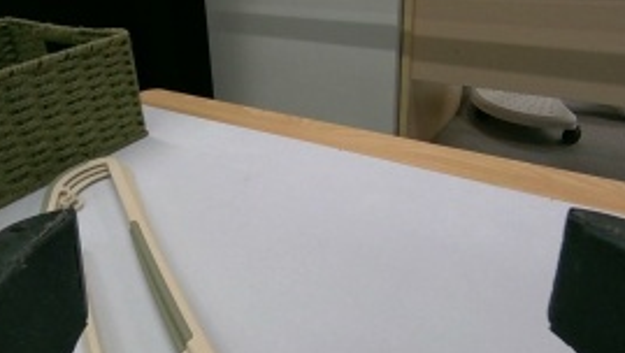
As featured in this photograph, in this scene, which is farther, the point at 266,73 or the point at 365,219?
the point at 266,73

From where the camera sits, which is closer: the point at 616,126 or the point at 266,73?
the point at 266,73

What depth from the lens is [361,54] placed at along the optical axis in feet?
5.224

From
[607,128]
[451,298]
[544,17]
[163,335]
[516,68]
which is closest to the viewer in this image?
[163,335]

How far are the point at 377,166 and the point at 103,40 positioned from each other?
0.304m

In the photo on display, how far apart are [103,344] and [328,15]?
142.4 centimetres

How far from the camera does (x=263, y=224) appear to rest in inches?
16.22

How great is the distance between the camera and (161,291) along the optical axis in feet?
1.101

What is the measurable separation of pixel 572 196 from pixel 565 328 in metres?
0.410

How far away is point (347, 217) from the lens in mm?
417

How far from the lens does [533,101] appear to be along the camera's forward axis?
6.222 feet

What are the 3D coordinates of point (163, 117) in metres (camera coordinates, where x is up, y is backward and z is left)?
(0.075, -0.625, 0.188)

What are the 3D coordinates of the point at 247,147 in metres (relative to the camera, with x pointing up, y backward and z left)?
(0.031, -0.539, 0.071)

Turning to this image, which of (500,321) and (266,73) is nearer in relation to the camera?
(500,321)

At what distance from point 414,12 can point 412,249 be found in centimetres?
126.1

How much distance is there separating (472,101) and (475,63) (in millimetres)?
553

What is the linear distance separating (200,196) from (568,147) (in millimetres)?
1659

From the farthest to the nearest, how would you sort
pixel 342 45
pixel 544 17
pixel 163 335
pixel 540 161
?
1. pixel 540 161
2. pixel 342 45
3. pixel 544 17
4. pixel 163 335

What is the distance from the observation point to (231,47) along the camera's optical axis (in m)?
1.769

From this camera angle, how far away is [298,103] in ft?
5.776

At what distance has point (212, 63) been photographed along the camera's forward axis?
1835 millimetres

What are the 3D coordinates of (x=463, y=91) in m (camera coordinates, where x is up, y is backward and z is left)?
(0.345, -2.135, -0.612)

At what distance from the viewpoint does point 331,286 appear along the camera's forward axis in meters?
0.344
